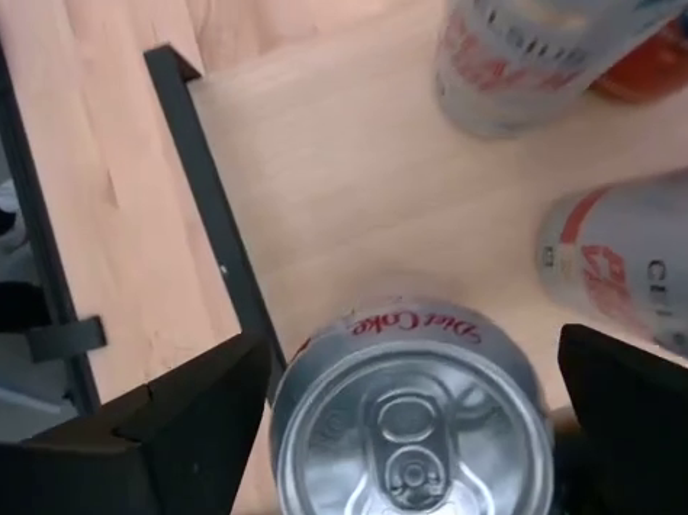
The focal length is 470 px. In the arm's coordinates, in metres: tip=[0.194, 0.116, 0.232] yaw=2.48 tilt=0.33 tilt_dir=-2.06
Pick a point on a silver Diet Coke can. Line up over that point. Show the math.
Silver Diet Coke can: at (410, 431)
Going straight down, the gripper lands at: (422, 341)
Error right in the image: about -0.003 m
Error up in the image: about -0.011 m
Image right, in the arm's axes = (cos(yaw), sin(yaw)) = (cos(2.48), sin(2.48)) = (-0.789, 0.614)
Image up, in the arm's axes = (-sin(yaw), cos(yaw)) = (-0.614, -0.789)
Move = error right * image right + error up * image up = -0.003 * (-0.789, 0.614) + (-0.011) * (-0.614, -0.789) = (0.009, 0.007) m
Goal = tip + move = (0.194, 0.116) + (0.009, 0.007) = (0.203, 0.123) m
Distance to move = sqrt(0.009^2 + 0.007^2) = 0.011 m
Lined up to begin with (within 0.02 m)? 0.011 < 0.02, so yes
